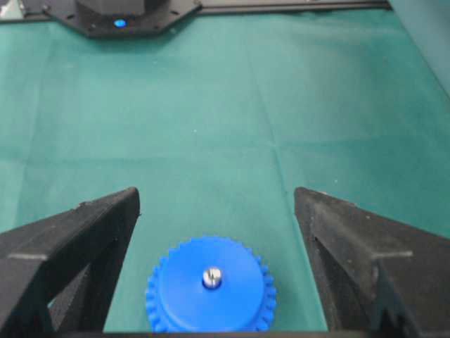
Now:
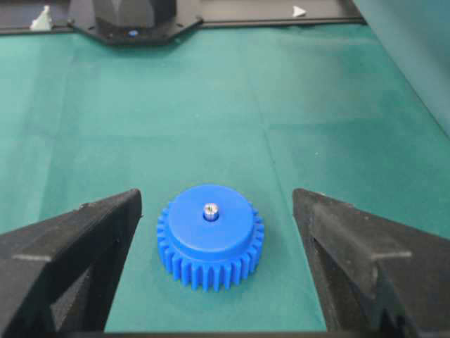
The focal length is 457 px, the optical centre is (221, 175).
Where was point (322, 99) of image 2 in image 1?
[341, 108]
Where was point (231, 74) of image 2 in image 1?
[235, 75]
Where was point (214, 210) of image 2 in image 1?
[215, 276]
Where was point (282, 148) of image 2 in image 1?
[295, 172]
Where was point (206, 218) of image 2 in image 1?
[206, 285]
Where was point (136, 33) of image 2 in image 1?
[122, 23]
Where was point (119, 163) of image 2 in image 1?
[103, 194]
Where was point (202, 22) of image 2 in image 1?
[202, 7]
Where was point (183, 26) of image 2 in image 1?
[179, 13]
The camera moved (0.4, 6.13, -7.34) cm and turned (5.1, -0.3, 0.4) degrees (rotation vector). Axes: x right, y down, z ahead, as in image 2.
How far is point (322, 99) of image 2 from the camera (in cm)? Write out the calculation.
In image 1: (341, 108)
Lens distortion: small
With the camera's turn undone = (341, 108) rotated by (-5.1, 0.3, -0.4) degrees = (342, 148)
Shift in y = 148 - 99 = 49 px
Pixels from centre = 148 - 175 = -27 px
Depth = (focal length * move down - pixels from centre * move ahead) / shift = (457 * 6.13 - (-27) * (-7.34)) / 49 = (2801.41 - 198.18) / 49 = 2603.23 / 49 = 53.1 cm
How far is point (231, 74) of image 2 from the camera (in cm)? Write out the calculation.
In image 1: (235, 75)
Lens distortion: small
With the camera's turn undone = (235, 75) rotated by (-5.1, 0.3, -0.4) degrees = (237, 117)
Shift in y = 117 - 74 = 43 px
Pixels from centre = 117 - 175 = -58 px
Depth = (focal length * move down - pixels from centre * move ahead) / shift = (457 * 6.13 - (-58) * (-7.34)) / 43 = (2801.41 - 425.72) / 43 = 2375.69 / 43 = 55.2 cm
